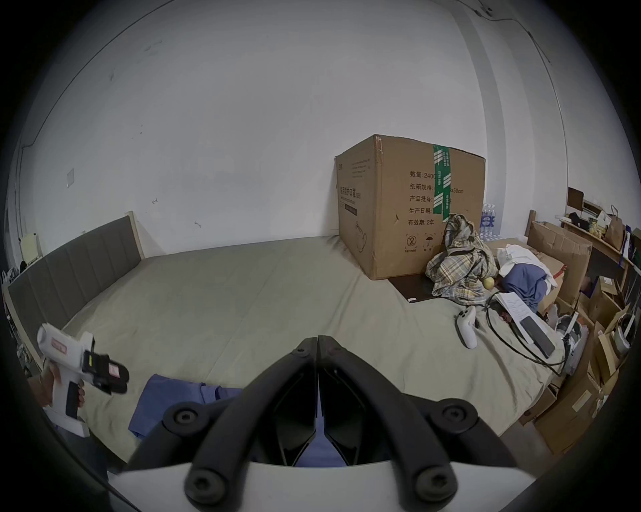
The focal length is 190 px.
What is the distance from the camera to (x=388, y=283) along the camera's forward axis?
0.600 metres

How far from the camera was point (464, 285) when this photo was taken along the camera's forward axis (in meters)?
0.440

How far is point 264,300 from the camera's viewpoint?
0.575 m

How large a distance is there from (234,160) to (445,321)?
3.672ft

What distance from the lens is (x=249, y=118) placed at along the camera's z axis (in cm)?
76.6

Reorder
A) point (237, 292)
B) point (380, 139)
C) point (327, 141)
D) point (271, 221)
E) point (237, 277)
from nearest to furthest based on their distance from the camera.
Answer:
1. point (380, 139)
2. point (237, 292)
3. point (237, 277)
4. point (327, 141)
5. point (271, 221)

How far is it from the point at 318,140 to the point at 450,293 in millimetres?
884

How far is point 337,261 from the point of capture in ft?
2.564

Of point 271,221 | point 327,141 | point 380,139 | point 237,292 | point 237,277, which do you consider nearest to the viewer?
point 380,139

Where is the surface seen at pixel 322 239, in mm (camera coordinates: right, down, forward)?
(12, -93, 1024)

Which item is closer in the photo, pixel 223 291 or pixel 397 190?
pixel 397 190

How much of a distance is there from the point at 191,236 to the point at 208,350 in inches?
34.73

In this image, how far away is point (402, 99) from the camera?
0.755 m

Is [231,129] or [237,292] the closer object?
[237,292]

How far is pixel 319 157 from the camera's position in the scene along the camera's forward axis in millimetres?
881

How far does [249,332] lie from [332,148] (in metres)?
0.890

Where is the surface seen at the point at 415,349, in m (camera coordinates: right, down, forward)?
(0.213, 0.209, 0.360)

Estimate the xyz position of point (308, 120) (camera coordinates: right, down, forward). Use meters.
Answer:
(-0.060, -0.685, 0.799)

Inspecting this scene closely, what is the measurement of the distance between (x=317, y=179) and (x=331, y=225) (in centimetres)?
26.1

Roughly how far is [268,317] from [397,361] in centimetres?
35.0

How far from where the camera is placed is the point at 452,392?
0.243 meters

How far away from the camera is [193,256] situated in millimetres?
985

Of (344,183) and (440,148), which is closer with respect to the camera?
(440,148)
